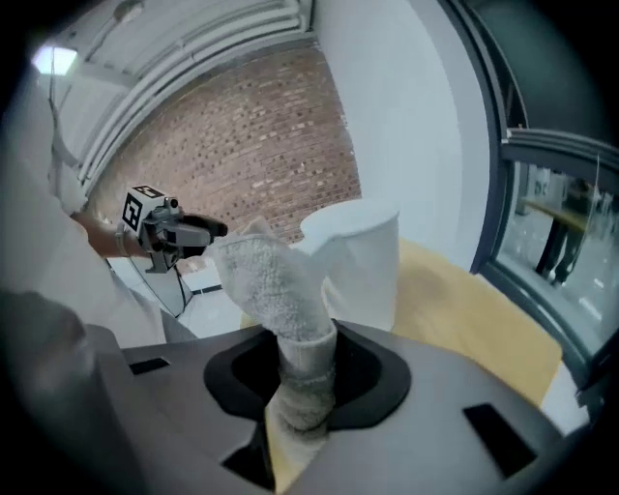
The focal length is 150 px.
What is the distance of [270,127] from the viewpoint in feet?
3.722

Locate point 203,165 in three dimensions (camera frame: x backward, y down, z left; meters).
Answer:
(-1.222, -0.889, 1.129)

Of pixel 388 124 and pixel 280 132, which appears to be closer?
pixel 388 124

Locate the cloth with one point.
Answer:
(276,281)

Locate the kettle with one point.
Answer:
[358, 255]

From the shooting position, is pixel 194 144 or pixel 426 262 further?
pixel 194 144

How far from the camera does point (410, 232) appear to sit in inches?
32.16

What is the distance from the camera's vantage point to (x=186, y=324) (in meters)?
1.353

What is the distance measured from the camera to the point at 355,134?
110.7cm

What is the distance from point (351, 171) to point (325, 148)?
1.159ft

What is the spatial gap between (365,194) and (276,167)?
943 millimetres

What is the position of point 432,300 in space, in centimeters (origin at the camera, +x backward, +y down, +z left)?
(-26.8, 11.6, -28.2)

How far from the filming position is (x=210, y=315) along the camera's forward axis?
1461 millimetres

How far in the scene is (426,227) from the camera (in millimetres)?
659

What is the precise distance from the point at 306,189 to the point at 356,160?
1.992 feet

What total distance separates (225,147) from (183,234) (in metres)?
1.554

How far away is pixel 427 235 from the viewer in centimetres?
66.4

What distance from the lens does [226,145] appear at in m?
1.166
